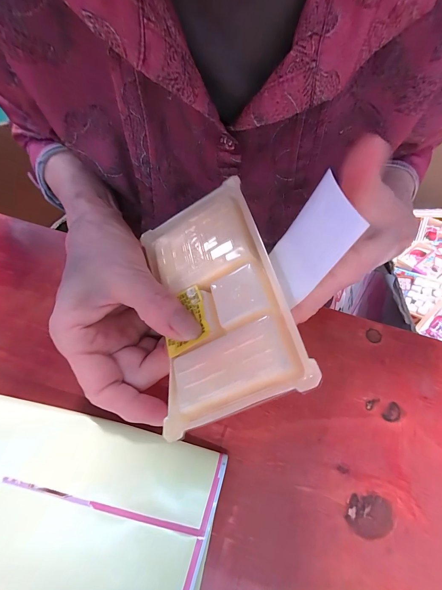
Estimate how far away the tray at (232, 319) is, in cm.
15.6
